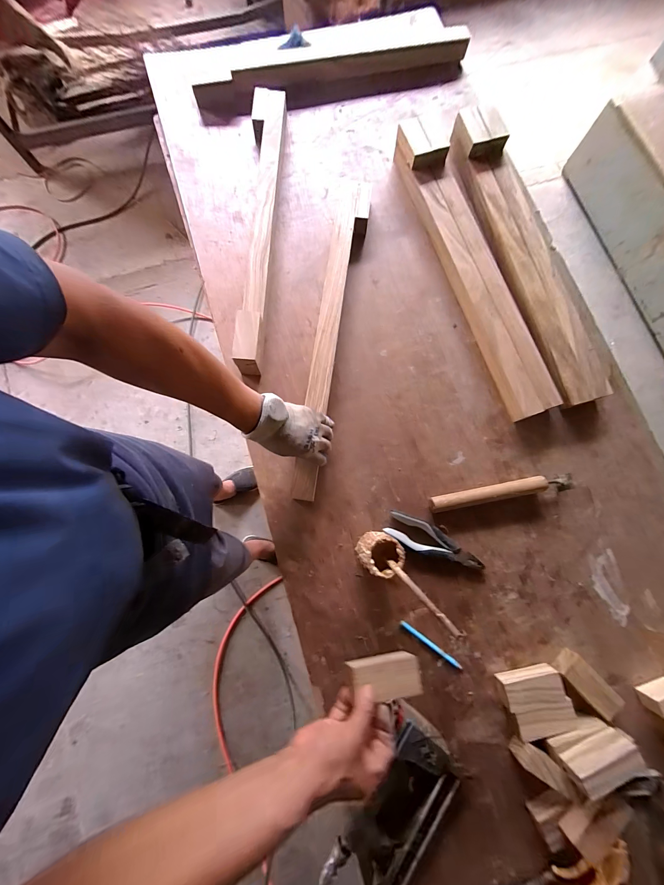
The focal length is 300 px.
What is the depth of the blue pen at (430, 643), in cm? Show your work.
Edges: (400, 622), (462, 670)
True span parallel to the image plane ≈ 14.5 cm
Span in the image = √((462 − 400)² + (670 − 622)²) = 78 px
Depth = focal length × true span / span in the image = 300 × 14.5 / 78 = 55.8 cm
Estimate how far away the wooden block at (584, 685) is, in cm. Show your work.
Edges: (558, 653), (617, 715)
True span parallel to the image plane ≈ 15.2 cm
Span in the image = √((617 − 558)² + (715 − 653)²) = 86 px
Depth = focal length × true span / span in the image = 300 × 15.2 / 86 = 53.0 cm
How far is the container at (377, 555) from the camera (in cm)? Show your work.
Edges: (356, 554), (405, 554)
True span parallel to the image plane ≈ 8.7 cm
Span in the image = 405 − 356 = 49 px
Depth = focal length × true span / span in the image = 300 × 8.7 / 49 = 53.3 cm
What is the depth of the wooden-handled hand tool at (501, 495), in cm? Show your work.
Edges: (428, 505), (571, 479)
True span parallel to the image plane ≈ 28.4 cm
Span in the image = √((571 − 428)² + (505 − 479)²) = 145 px
Depth = focal length × true span / span in the image = 300 × 28.4 / 145 = 58.8 cm
